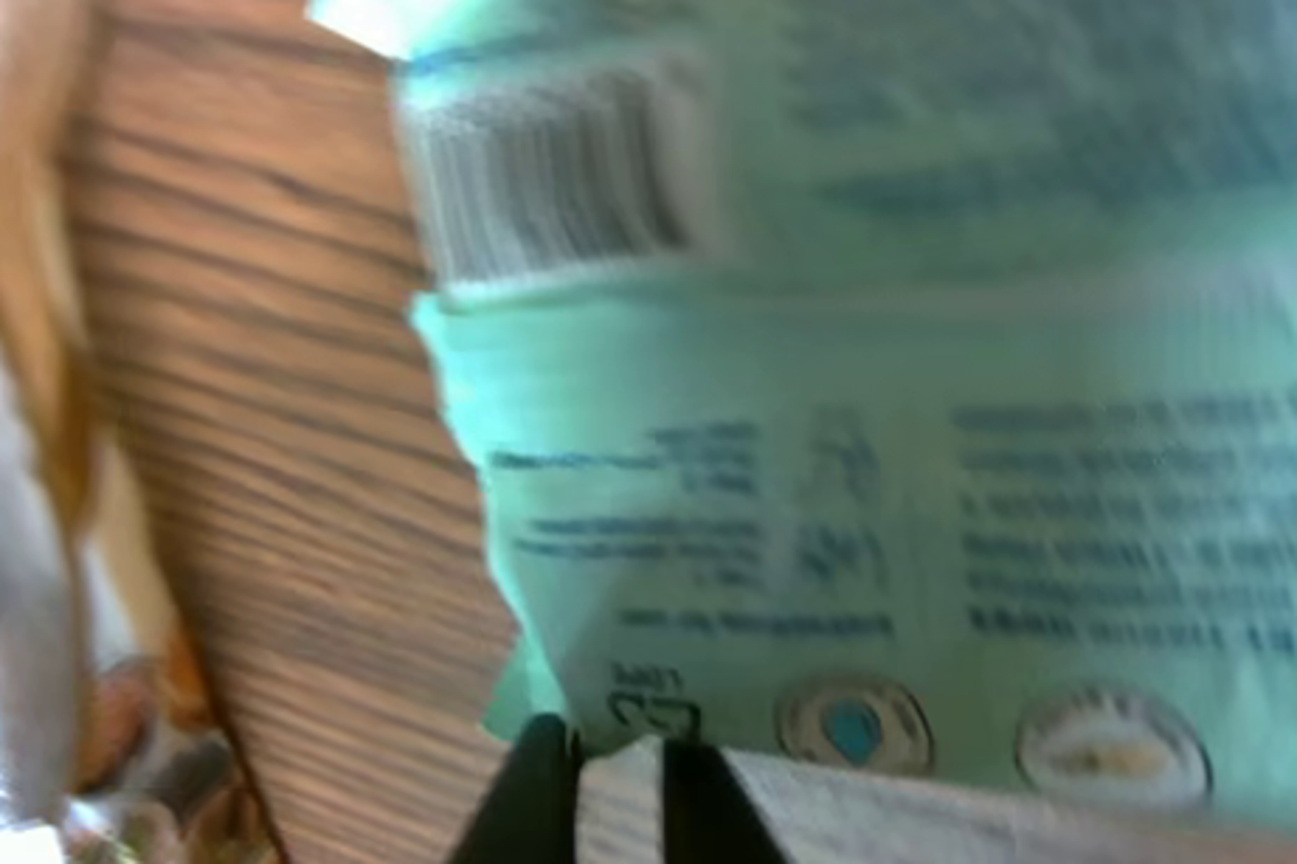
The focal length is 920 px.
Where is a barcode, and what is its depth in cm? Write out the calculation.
Position in the image: (558, 164)
Edge pixels: (550, 86), (578, 272)
Size in pixels = √((578 - 550)² + (272 - 86)²) = 188 px
Actual size ≈ 1.7 cm
Distance = focal length · actual size / size in pixels = 920 · 1.7 / 188 = 8.3 cm
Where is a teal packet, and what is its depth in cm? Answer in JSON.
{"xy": [983, 319], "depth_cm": 7.9}
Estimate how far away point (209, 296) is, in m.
0.106
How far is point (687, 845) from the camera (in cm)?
6.8
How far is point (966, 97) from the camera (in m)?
0.075
